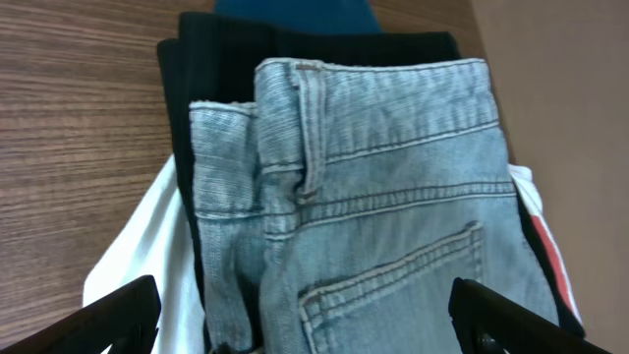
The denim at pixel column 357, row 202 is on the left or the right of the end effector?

right

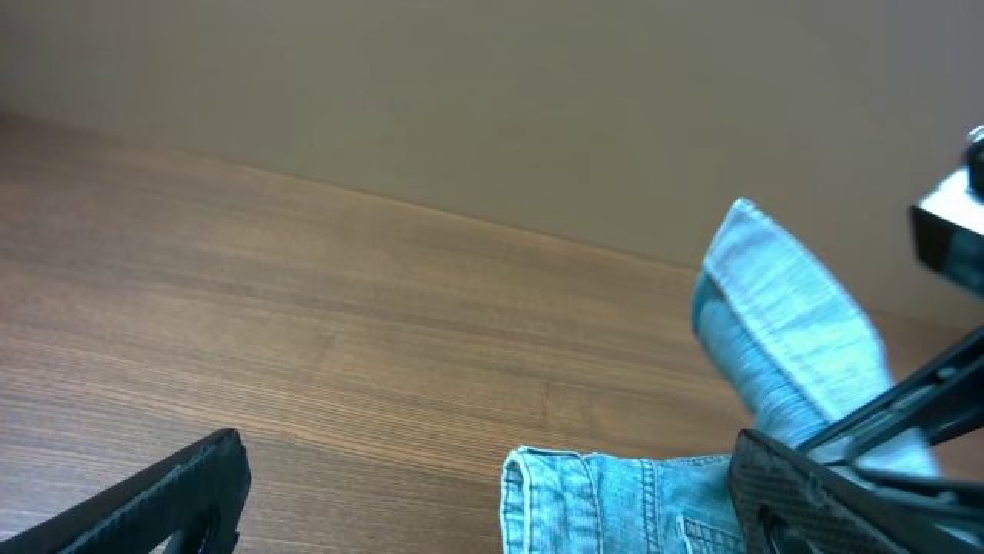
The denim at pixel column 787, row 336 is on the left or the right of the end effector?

right

